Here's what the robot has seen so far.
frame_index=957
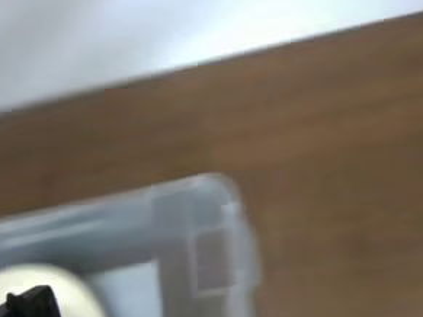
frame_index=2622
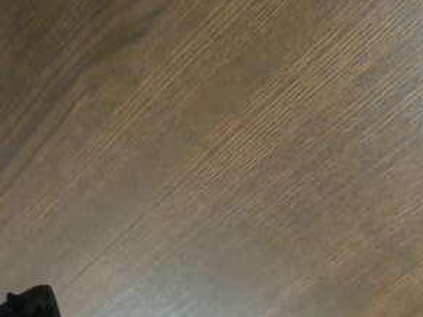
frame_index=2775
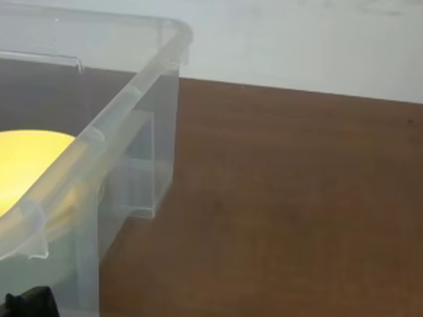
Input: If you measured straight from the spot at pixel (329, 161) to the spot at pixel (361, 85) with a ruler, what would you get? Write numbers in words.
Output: Eighteen centimetres
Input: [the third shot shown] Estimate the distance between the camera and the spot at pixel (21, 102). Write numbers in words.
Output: Forty-five centimetres
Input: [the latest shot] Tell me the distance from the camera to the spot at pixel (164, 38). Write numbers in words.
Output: Thirty-nine centimetres
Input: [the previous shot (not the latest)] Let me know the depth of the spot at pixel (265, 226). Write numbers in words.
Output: Thirty centimetres
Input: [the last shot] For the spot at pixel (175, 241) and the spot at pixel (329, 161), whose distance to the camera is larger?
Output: The spot at pixel (329, 161)
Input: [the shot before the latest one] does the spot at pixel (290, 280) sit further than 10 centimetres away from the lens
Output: Yes
